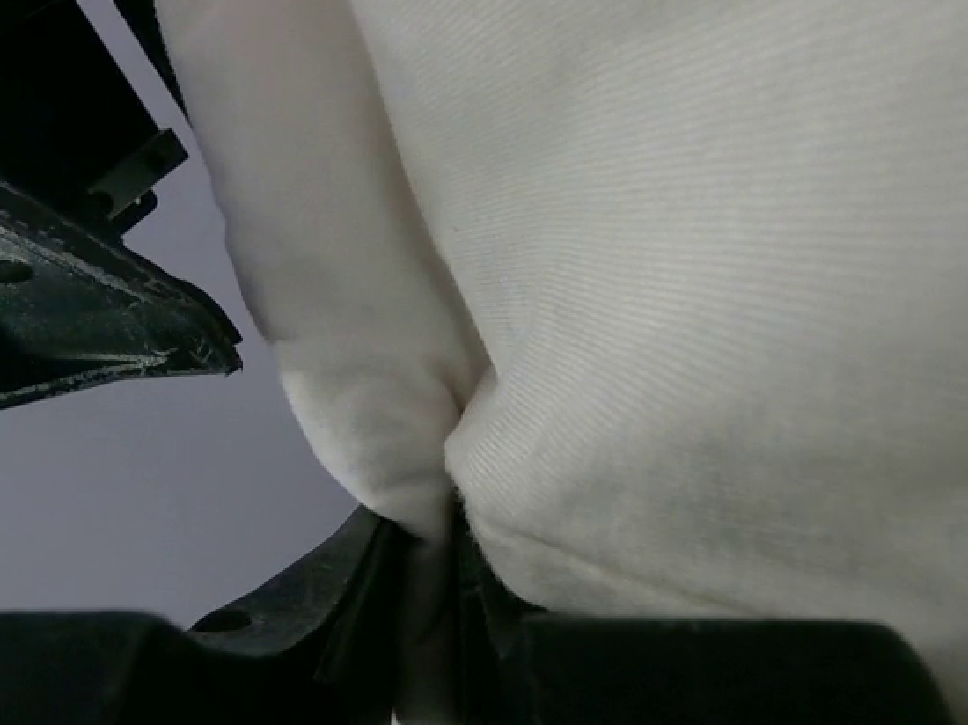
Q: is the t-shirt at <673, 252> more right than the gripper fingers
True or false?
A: true
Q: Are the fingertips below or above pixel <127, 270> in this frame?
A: below
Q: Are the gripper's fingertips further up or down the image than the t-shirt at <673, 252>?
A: down
